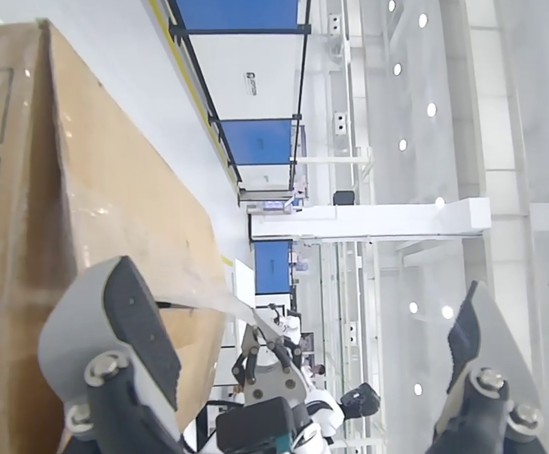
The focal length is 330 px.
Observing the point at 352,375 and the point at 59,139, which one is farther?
the point at 352,375

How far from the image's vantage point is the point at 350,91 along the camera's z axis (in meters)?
6.56

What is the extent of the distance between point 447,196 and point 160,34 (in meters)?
4.39

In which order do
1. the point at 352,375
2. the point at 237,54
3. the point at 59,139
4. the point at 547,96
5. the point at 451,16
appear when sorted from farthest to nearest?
1. the point at 352,375
2. the point at 451,16
3. the point at 547,96
4. the point at 237,54
5. the point at 59,139

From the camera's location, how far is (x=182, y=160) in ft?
10.11

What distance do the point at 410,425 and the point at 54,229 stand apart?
24.653 ft

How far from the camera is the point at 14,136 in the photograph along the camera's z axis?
13.5cm

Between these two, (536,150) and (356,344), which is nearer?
(536,150)

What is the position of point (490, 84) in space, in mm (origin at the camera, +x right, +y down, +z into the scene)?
(3010, -2013, 4542)

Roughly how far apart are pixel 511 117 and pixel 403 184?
207.6 cm

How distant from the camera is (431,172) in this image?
5361 millimetres

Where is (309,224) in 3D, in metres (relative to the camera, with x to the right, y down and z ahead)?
(0.656, -0.034, 6.068)

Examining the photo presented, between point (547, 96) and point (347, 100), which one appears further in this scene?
point (347, 100)

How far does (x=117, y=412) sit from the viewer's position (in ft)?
0.22

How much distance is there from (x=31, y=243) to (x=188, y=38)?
331.0 centimetres

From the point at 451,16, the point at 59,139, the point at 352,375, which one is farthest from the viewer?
the point at 352,375

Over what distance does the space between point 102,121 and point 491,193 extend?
5.22 meters

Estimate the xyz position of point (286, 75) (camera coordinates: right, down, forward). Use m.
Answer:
(0.124, -1.459, 3.355)

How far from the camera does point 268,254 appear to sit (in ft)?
21.48

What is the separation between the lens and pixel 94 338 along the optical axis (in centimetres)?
8.0

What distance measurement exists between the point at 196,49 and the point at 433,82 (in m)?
4.05

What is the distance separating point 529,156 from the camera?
4257 millimetres

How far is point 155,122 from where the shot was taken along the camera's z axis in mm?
2514
